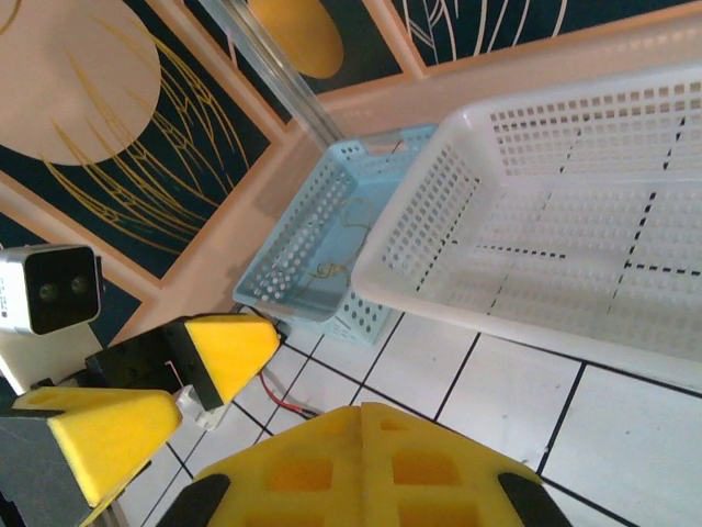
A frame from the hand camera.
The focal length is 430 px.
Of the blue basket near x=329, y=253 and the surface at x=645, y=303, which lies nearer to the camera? The surface at x=645, y=303
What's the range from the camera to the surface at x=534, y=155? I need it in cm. 47.5 centimetres
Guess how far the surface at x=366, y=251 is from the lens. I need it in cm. 43.2 centimetres
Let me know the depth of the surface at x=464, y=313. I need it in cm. 32.0 centimetres
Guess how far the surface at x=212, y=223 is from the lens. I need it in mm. 734 millimetres
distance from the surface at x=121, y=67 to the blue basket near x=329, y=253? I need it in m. 0.398 metres
